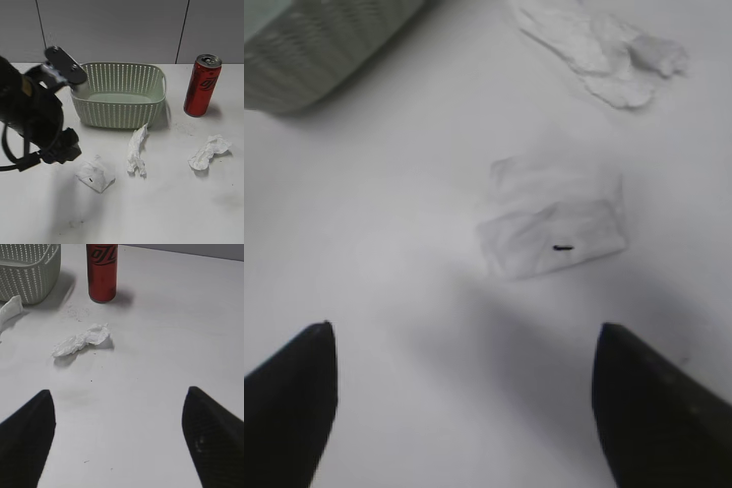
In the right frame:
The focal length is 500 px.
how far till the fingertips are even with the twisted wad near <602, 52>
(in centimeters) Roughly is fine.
15 centimeters along the approach axis.
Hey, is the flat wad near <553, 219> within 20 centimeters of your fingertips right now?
yes
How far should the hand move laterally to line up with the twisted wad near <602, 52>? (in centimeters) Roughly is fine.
7 centimeters right to line up with the twisted wad near <602, 52>.
